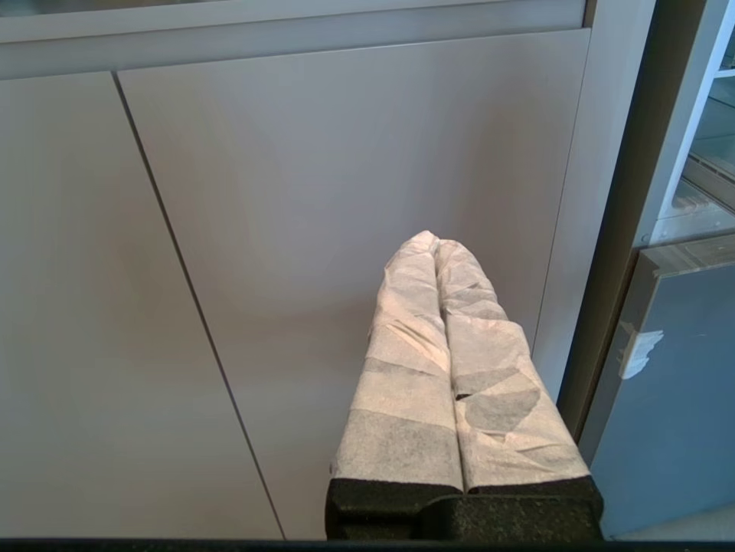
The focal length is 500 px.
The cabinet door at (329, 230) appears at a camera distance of 55.9 cm.
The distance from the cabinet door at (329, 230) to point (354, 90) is 15.7 cm.
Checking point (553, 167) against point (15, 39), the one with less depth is point (15, 39).
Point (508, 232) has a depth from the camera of 58.5 cm.
